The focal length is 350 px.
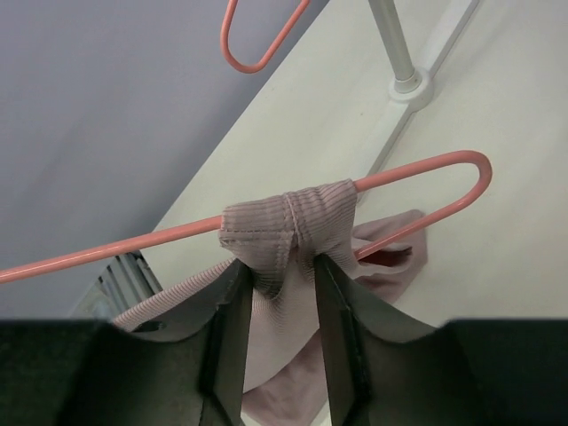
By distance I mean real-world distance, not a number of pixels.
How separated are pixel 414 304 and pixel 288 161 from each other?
0.974 feet

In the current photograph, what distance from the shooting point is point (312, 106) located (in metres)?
0.588

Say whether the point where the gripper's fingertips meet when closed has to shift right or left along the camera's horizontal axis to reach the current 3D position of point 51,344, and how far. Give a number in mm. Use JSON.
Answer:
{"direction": "left", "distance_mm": 21}

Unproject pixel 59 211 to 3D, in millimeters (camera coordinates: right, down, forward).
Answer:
(-407, -9, 612)

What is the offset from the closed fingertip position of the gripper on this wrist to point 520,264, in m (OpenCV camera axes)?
(0.234, 0.028, 0.193)

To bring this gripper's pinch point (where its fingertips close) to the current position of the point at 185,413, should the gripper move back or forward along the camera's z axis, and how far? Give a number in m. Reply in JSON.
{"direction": "back", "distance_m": 0.091}

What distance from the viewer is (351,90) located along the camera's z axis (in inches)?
21.84

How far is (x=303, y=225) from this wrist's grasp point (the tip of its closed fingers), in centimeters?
2.6

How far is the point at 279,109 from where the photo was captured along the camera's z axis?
0.632 meters

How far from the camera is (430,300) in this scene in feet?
1.224

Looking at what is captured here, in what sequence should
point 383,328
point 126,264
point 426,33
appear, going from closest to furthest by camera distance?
point 383,328 < point 426,33 < point 126,264

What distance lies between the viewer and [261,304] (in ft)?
0.516

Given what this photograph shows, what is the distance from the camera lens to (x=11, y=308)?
645 millimetres

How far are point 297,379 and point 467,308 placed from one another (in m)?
0.200

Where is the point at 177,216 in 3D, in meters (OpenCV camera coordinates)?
(-0.210, 0.000, 0.665)

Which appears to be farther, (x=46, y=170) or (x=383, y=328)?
(x=46, y=170)

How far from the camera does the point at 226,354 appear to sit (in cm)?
7.8

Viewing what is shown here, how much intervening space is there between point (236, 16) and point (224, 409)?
2.286ft

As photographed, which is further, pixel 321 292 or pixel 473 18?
pixel 473 18

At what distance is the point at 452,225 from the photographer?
0.392m

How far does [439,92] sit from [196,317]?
1.603 feet

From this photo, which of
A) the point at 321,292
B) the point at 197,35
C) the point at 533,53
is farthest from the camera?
the point at 197,35

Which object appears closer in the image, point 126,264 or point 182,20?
point 182,20

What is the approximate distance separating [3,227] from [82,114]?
22.9 centimetres

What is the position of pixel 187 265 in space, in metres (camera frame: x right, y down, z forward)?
(-0.172, 0.084, 0.598)

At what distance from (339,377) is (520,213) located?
37.0cm

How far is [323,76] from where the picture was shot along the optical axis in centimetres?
60.3
